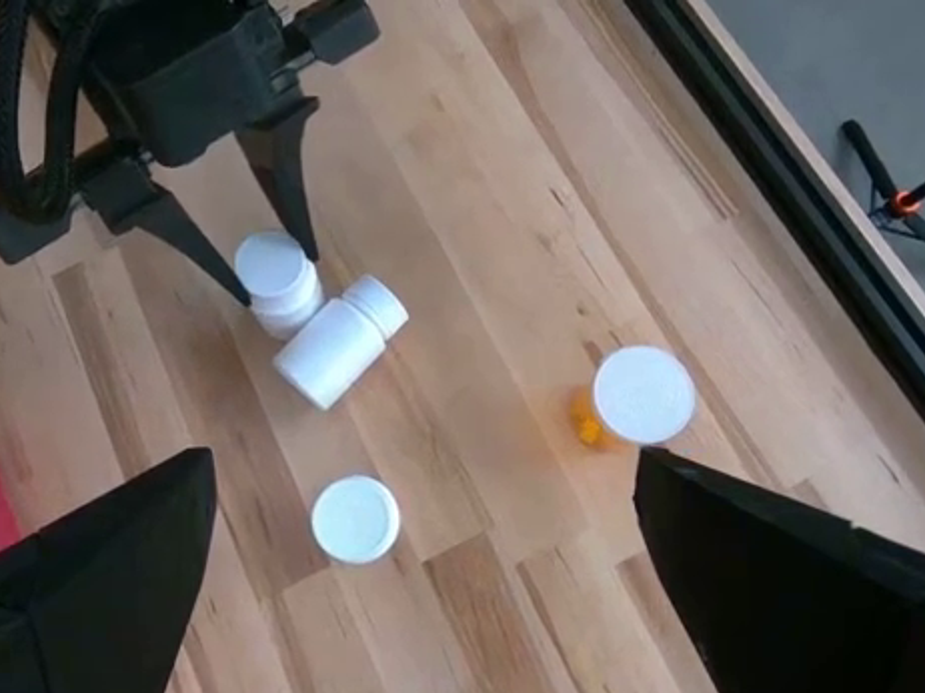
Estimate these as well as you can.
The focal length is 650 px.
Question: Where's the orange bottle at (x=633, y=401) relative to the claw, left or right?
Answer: right

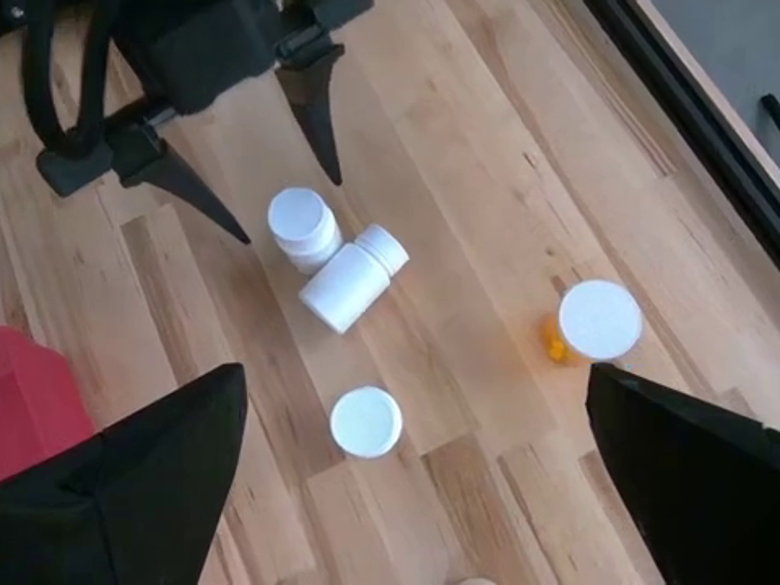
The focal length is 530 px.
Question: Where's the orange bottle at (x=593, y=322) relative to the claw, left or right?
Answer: right

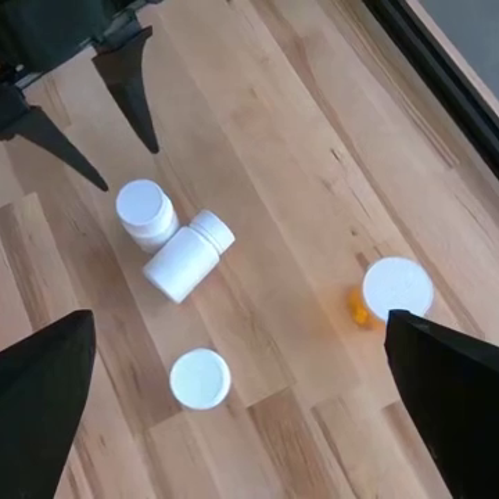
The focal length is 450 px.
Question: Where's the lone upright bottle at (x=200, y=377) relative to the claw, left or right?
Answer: left

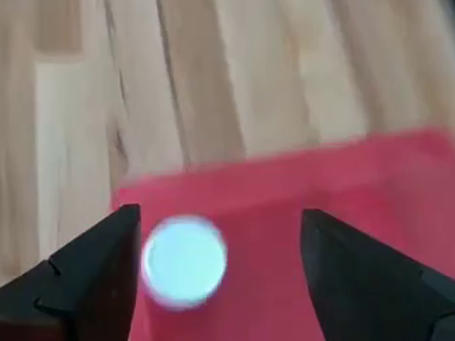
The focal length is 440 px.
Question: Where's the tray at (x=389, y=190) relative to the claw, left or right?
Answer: right

